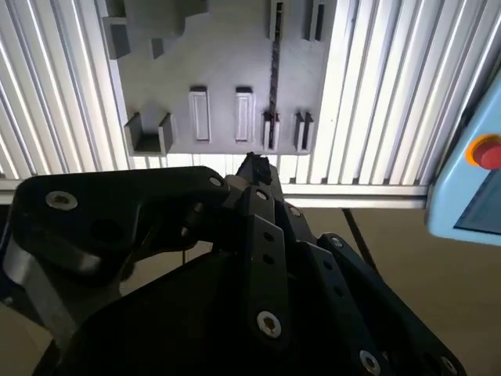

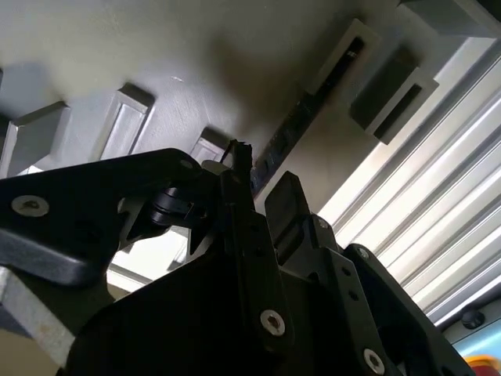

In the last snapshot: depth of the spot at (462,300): 248 millimeters
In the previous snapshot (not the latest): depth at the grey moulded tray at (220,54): 301 millimeters
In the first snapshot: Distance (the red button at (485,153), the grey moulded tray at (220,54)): 286 millimeters
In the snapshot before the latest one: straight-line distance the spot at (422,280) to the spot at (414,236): 301 millimeters
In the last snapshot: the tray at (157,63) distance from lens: 155 millimeters
